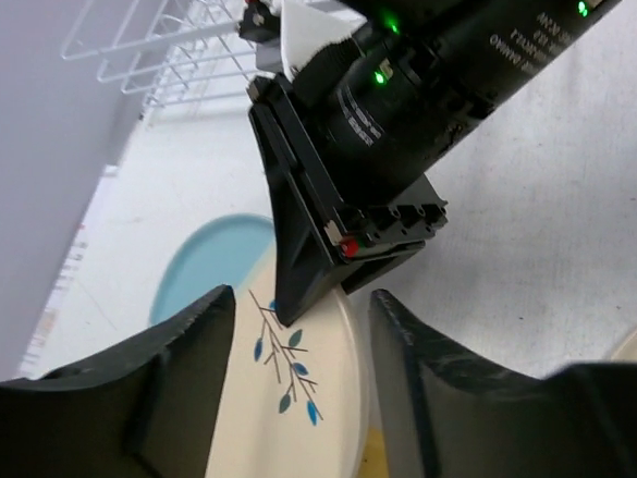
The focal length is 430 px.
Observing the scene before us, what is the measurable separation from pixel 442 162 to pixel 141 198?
0.329 m

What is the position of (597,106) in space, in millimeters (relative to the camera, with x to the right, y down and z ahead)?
(195, -93, 300)

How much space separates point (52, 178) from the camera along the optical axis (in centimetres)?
49.8

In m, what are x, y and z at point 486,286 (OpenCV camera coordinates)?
(0.111, 0.032, 0.283)

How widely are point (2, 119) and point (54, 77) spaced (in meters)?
0.079

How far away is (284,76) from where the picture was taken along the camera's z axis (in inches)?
8.00

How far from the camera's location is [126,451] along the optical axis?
68mm

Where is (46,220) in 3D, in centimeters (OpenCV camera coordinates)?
(-31.9, -2.2, 49.4)

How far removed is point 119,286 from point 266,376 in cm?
25.7

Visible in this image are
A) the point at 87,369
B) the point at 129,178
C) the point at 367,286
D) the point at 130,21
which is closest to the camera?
the point at 87,369

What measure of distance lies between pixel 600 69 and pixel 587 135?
0.056 metres

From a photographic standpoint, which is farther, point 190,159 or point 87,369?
point 190,159

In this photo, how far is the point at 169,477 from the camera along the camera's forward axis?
8.7cm

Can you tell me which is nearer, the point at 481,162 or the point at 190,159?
the point at 481,162

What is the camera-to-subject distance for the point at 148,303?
1.339 feet

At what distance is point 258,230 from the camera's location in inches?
10.61

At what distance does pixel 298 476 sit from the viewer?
22.5 centimetres

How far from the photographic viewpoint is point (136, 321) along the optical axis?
1.332ft

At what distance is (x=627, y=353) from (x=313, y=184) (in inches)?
7.87

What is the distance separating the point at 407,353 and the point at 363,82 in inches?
4.69

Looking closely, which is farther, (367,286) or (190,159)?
(190,159)

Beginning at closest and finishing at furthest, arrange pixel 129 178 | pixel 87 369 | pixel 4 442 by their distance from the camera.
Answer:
pixel 4 442, pixel 87 369, pixel 129 178

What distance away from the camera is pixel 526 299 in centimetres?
26.9
